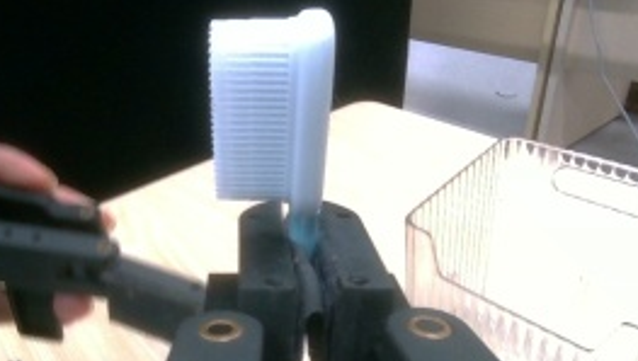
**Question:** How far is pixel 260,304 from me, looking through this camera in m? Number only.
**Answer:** 0.077

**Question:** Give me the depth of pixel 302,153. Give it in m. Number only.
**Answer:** 0.091

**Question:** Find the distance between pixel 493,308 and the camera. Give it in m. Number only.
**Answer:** 0.229

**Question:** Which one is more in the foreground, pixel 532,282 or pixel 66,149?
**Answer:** pixel 532,282

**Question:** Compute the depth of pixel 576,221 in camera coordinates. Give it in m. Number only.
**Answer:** 0.287

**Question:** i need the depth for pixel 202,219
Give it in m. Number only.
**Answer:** 0.443

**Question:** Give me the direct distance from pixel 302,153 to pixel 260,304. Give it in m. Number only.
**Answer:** 0.027

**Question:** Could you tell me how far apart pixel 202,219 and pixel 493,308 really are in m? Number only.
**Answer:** 0.276

